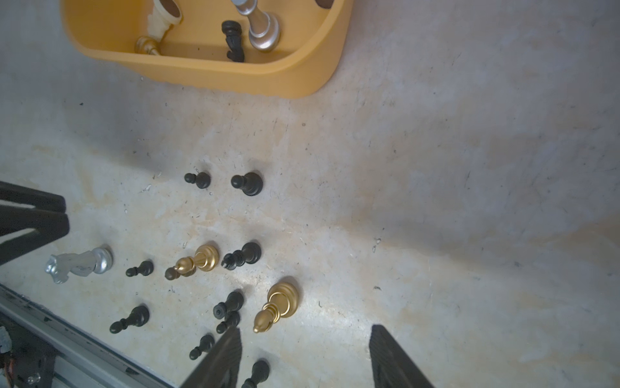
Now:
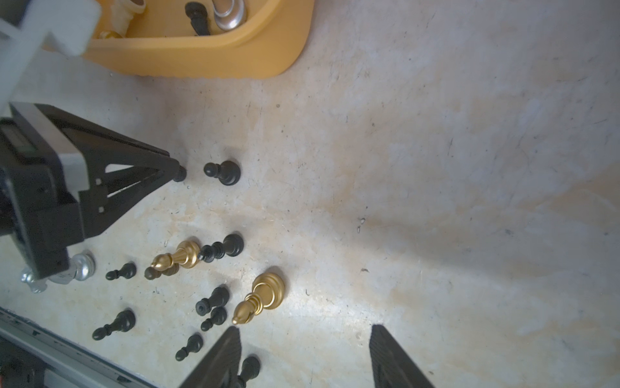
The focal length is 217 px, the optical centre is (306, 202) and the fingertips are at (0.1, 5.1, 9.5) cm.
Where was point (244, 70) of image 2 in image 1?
[275, 91]
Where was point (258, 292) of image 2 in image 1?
[275, 301]
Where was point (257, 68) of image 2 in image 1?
[288, 90]
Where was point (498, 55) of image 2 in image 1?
[518, 97]
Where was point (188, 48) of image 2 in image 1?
[230, 71]
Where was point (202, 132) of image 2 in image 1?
[228, 142]
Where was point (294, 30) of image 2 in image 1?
[327, 61]
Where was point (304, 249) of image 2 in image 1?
[320, 262]
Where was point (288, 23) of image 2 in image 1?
[322, 56]
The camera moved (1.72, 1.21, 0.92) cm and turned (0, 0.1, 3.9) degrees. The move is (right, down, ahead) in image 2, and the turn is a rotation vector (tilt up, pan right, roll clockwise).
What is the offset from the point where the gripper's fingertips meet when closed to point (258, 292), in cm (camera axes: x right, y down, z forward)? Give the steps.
In image 1: (275, 301)
Lens distortion: small
With the camera's turn undone = (275, 301) rotated by (0, -0.1, -3.9) degrees = (281, 303)
Parallax in x = 281 - 258 = 23 px
Pixels from centre = 281 - 306 = -25 px
Depth = (focal length * move right - pixels from centre * move ahead) / parallax = (217 * 1.72 - (-25) * 0.92) / 23 = (373.24 - (-23)) / 23 = 396.24 / 23 = 17.2 cm
Right of the camera: about -3.8 cm
Down from the camera: about 6.6 cm
Offset = (right, down, depth) - fingertips = (-3.8, 6.6, 17.2) - (0.1, 5.1, 9.5) = (-3.9, 1.5, 7.7) cm
Between the fingers? no
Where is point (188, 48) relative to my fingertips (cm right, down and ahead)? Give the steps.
In image 1: (230, 71)
Lens distortion: small
With the camera's turn undone = (230, 71) rotated by (0, -0.1, -3.9) degrees = (221, 76)
Parallax in x = 221 - 188 = 33 px
Pixels from centre = 221 - 306 = -85 px
Depth = (focal length * move right - pixels from centre * move ahead) / parallax = (217 * 1.72 - (-85) * 0.92) / 33 = (373.24 - (-78.2)) / 33 = 451.44 / 33 = 13.7 cm
Right of the camera: about -7.4 cm
Down from the camera: about -9.1 cm
Offset = (right, down, depth) - fingertips = (-7.4, -9.1, 13.7) - (0.1, 5.1, 9.5) = (-7.5, -14.2, 4.2) cm
Between the fingers? no
